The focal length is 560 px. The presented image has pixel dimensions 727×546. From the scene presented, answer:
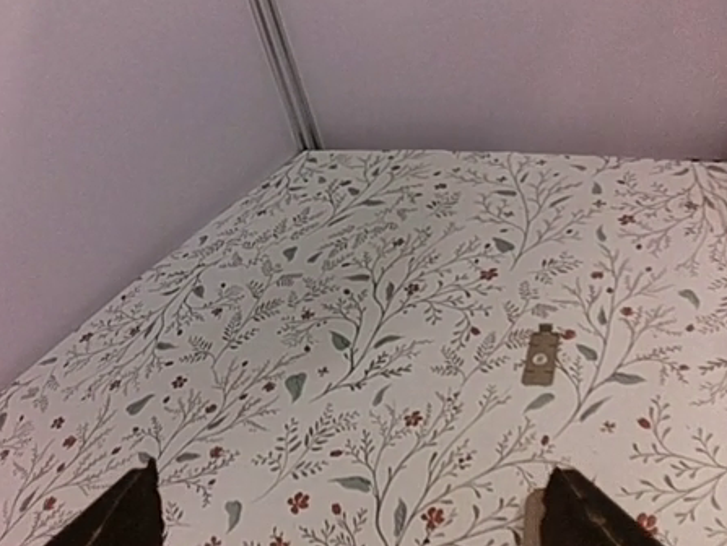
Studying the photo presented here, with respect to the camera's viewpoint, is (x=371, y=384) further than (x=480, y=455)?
Yes

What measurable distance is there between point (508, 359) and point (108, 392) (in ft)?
1.27

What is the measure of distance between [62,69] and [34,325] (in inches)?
12.71

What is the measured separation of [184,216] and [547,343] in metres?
0.56

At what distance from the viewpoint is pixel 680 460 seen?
0.31 meters

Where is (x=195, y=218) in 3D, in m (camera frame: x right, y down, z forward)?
(-0.250, -0.079, 0.799)

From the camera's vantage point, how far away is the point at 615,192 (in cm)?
57.6

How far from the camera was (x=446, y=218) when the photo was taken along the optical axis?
0.63 m

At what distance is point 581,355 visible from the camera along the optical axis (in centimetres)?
40.9

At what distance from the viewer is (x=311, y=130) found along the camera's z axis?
972 mm

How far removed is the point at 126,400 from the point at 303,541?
0.26m

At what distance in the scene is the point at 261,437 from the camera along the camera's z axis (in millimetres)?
428

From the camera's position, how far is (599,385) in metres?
0.38

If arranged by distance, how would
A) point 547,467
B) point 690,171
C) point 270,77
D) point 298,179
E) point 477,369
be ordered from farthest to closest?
1. point 270,77
2. point 298,179
3. point 690,171
4. point 477,369
5. point 547,467

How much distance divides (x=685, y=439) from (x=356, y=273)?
0.36 m

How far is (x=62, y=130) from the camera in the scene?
0.60 metres

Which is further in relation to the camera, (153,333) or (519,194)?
(519,194)

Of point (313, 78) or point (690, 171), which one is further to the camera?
point (313, 78)

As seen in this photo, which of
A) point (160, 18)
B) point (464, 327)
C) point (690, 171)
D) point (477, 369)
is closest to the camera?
point (477, 369)

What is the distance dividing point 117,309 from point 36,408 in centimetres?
17.3

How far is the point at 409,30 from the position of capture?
0.75 m

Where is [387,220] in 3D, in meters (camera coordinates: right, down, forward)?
(0.029, -0.063, 0.664)

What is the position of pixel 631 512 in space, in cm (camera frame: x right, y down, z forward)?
(16.2, 14.9, 29.1)
